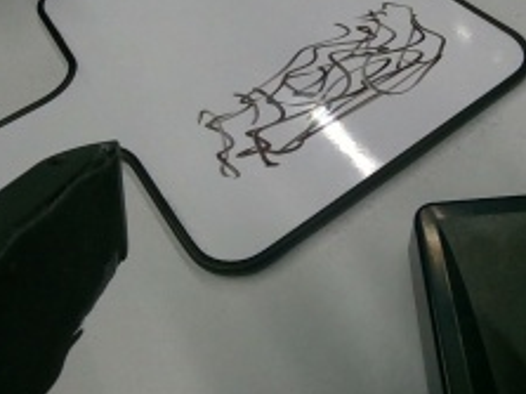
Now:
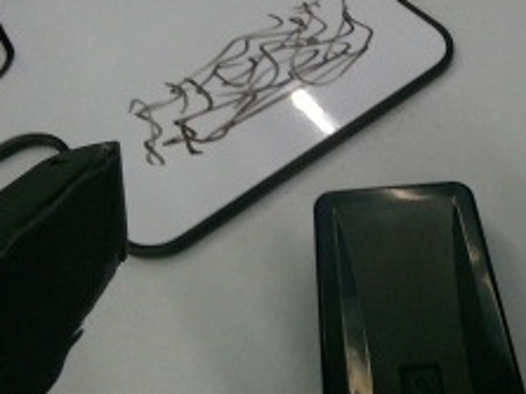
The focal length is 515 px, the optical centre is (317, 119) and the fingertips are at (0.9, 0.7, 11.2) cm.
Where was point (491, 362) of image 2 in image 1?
out of view
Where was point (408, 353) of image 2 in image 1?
out of view
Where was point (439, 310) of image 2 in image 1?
out of view
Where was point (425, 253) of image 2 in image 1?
out of view
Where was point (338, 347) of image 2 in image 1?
[458, 366]
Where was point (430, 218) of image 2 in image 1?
out of view
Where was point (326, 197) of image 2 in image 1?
[426, 208]
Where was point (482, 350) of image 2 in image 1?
out of view
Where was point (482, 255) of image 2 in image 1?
out of view
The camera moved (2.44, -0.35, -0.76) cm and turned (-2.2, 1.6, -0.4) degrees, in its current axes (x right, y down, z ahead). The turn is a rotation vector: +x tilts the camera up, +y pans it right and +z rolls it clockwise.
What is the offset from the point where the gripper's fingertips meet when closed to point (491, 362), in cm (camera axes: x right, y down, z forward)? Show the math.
In image 1: out of view, so can't triangulate
Depth ≈ 12.7 cm
Right of the camera = (x − centre x) × depth ÷ focal length = (491 − 317) × 12.7 ÷ 515 = 4.3 cm
Down from the camera = (y − centre y) × depth ÷ focal length = (362 − 119) × 12.7 ÷ 515 = 6.0 cm
Offset = (right, down, depth) − fingertips = (4.3, 6.0, 12.7) − (0.9, 0.7, 11.2) = (3.4, 5.3, 1.5) cm
Between the fingers? no
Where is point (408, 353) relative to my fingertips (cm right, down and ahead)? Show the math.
In image 1: out of view, so can't triangulate
Depth ≈ 13.0 cm
Right of the camera = (x − centre x) × depth ÷ focal length = (408 − 317) × 13.0 ÷ 515 = 2.3 cm
Down from the camera = (y − centre y) × depth ÷ focal length = (353 − 119) × 13.0 ÷ 515 = 5.9 cm
Offset = (right, down, depth) − fingertips = (2.3, 5.9, 13.0) − (0.9, 0.7, 11.2) = (1.4, 5.2, 1.8) cm
Between the fingers? no
